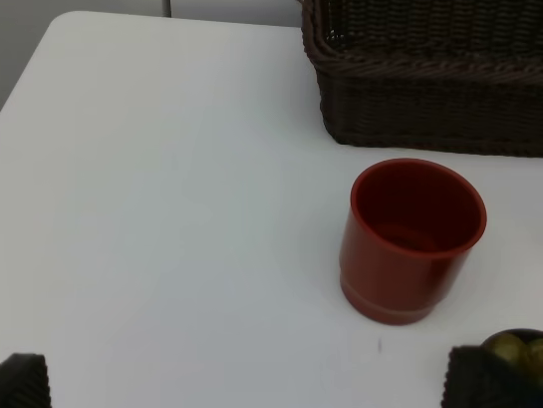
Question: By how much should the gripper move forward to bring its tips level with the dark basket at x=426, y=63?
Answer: Close to 34.1 cm.

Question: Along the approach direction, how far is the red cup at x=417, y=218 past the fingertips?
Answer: 28.8 cm forward.

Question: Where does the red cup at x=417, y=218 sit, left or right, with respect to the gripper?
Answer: Right!

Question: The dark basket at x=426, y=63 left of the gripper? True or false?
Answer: False

